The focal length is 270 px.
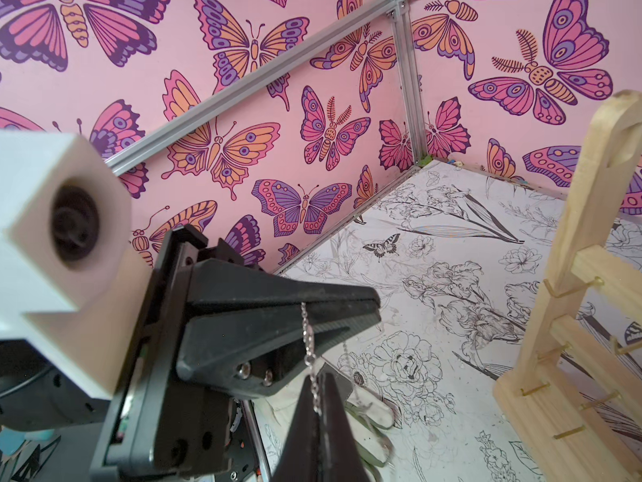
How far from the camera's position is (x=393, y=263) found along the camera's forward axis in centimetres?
59.6

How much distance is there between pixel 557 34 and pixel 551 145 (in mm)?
184

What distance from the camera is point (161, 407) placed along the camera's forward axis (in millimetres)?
90

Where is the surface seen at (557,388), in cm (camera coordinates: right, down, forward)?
(25.0, 14.5, 29.2)

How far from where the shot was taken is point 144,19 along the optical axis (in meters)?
0.452

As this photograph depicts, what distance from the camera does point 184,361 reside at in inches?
3.80

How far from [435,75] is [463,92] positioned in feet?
0.282

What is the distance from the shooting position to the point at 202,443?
11.2 centimetres

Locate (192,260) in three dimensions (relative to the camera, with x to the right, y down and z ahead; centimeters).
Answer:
(-6.7, 0.9, 14.1)

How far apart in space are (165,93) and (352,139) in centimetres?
44.8

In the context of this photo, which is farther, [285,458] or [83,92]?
[83,92]

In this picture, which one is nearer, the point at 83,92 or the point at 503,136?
the point at 83,92

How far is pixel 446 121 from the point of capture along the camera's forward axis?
0.720 metres

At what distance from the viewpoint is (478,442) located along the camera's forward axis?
356 millimetres

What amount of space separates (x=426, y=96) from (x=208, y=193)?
2.016 feet

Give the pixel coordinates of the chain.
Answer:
[309, 337]

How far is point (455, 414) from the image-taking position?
0.383 metres

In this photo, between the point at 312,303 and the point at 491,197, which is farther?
the point at 491,197
